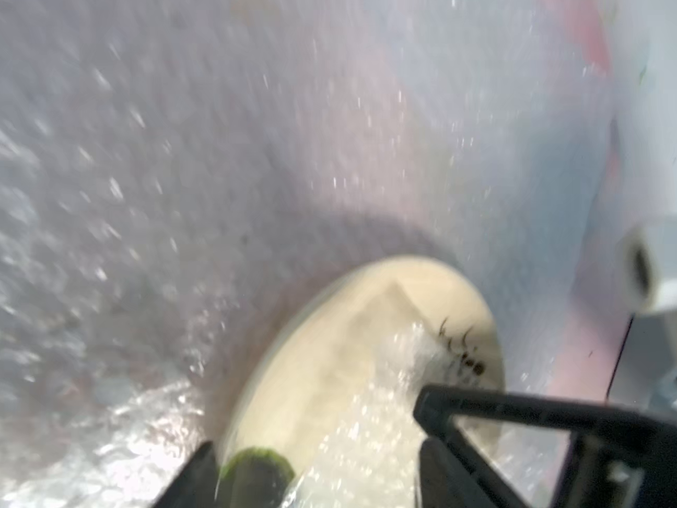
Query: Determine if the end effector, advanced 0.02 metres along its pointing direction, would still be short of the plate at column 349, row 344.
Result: yes
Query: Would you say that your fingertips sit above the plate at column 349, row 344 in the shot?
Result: no
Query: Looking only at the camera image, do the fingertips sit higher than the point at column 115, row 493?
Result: yes
